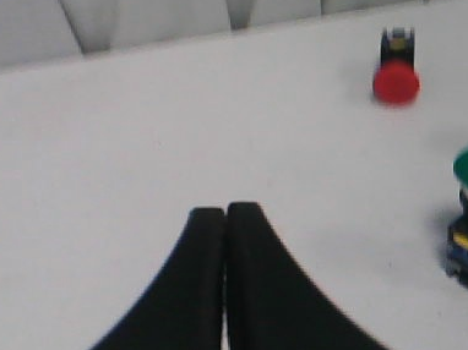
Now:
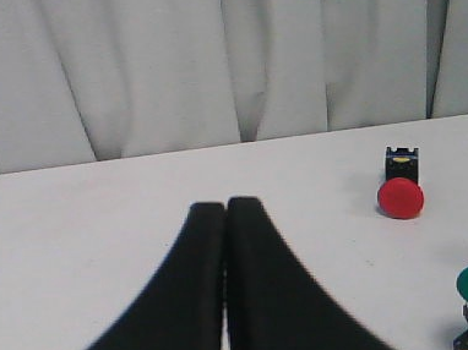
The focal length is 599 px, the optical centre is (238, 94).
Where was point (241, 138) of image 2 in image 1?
[232, 25]
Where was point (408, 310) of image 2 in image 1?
[403, 195]
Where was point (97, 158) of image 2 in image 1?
[83, 50]
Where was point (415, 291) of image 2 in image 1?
[410, 177]
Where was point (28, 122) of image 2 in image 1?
[8, 17]
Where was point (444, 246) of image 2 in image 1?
[439, 131]
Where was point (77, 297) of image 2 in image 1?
[72, 194]
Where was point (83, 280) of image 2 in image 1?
[77, 177]
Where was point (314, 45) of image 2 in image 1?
out of view
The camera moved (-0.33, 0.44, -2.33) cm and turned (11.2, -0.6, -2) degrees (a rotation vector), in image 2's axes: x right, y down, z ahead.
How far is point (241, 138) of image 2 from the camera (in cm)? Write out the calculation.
Match in image 1: (232, 25)
Lens distortion: small
With the camera's turn undone = (232, 25) rotated by (-11.2, 0.6, 2) degrees = (239, 142)
Disparity in y = 142 - 138 = 4 px, too small to triangulate
Depth by eye ≈ 69.2 cm
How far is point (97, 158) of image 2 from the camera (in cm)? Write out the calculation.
Match in image 1: (83, 50)
Lens distortion: small
With the camera's turn undone = (83, 50) rotated by (-11.2, 0.6, 2) degrees = (89, 162)
Disparity in x = 89 - 97 = -8 px, too small to triangulate
Depth by eye ≈ 67.1 cm
